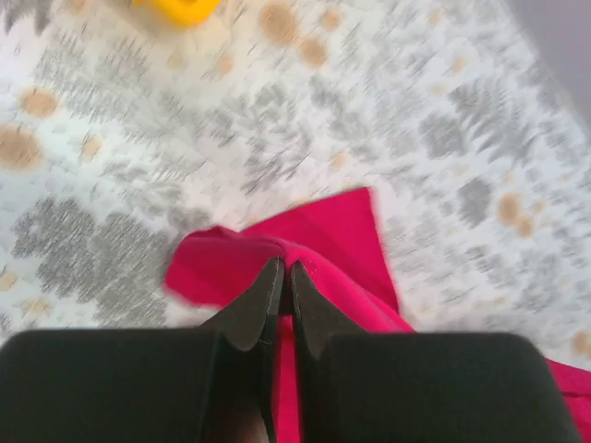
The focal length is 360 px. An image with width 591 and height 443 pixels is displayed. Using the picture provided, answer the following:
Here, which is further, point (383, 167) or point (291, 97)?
point (383, 167)

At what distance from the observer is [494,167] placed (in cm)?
44.7

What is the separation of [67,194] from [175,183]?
0.269 feet

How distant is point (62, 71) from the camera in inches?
10.69

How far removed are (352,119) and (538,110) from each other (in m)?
0.287

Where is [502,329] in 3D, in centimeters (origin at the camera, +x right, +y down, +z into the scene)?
(28.3, 13.9, 47.3)

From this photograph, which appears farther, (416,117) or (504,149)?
(504,149)

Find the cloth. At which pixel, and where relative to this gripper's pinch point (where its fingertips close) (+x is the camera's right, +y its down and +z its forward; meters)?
(323, 242), offset (0.036, -0.001, 0.205)

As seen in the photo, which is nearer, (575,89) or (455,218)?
(455,218)

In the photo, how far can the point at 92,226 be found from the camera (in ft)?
0.941

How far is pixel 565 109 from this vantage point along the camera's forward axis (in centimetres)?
48.9

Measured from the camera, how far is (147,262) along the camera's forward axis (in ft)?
0.997

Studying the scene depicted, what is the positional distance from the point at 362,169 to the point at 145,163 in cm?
21.0

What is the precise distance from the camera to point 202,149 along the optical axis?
314mm

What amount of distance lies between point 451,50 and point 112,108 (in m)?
0.364

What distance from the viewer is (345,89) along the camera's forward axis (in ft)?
1.187

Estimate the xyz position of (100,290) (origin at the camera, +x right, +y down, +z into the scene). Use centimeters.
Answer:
(-15.3, 5.3, 29.2)

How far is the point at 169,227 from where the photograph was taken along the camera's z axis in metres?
0.309
